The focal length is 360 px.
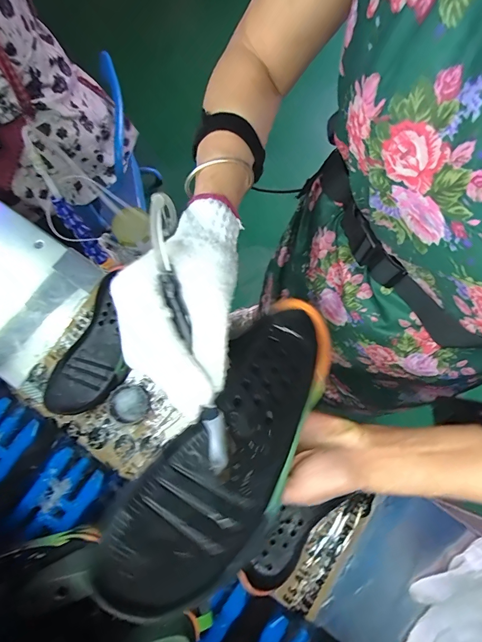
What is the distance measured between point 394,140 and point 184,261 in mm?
146

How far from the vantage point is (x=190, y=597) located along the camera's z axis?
0.223 m

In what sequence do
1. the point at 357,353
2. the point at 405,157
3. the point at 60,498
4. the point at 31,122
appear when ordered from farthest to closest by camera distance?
the point at 31,122 → the point at 60,498 → the point at 357,353 → the point at 405,157

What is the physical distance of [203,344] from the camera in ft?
0.802

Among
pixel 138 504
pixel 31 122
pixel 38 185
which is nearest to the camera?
pixel 138 504

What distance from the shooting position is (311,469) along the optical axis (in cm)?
28.9

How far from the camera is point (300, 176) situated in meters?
0.601

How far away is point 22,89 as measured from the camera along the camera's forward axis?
707mm

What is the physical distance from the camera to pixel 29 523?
554 millimetres

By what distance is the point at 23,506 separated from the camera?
1.880 feet

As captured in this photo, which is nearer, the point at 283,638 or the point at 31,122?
the point at 283,638

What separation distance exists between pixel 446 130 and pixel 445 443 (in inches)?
9.49

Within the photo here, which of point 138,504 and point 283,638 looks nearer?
point 138,504

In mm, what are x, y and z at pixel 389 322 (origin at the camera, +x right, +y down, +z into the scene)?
(146, 2, 349)

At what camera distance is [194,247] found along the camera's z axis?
0.251 meters

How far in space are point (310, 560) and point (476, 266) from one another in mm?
498

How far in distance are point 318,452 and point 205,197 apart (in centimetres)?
22.8

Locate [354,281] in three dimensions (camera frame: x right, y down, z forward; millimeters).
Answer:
(112, -39, 352)

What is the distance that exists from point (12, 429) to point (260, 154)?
57.8 centimetres

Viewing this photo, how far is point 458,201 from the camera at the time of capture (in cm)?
18.9

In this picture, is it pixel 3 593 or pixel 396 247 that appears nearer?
pixel 396 247

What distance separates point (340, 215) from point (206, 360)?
0.761 feet

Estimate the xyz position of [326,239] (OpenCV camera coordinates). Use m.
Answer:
(0.092, -0.088, 0.381)
